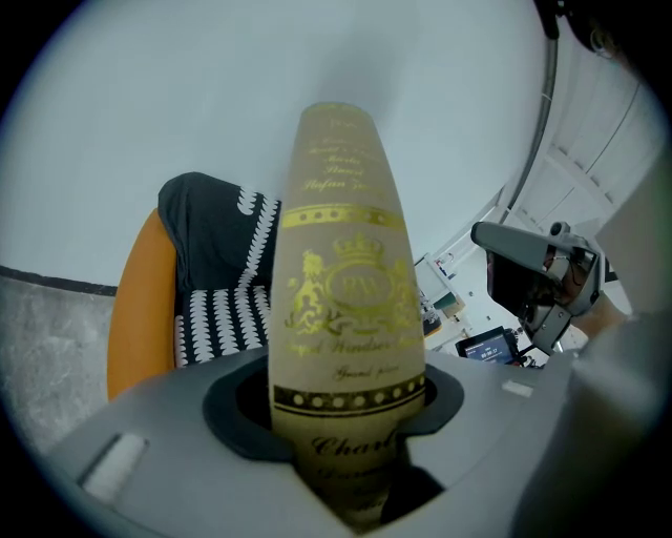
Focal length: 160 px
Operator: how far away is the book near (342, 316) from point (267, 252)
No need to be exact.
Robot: 0.47 m
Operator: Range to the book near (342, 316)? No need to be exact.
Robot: 0.05 m
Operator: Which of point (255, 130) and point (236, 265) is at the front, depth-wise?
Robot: point (255, 130)
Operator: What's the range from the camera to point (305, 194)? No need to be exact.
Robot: 0.06 m
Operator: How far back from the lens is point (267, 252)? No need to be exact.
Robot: 0.47 m
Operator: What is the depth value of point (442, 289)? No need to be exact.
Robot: 1.43 m
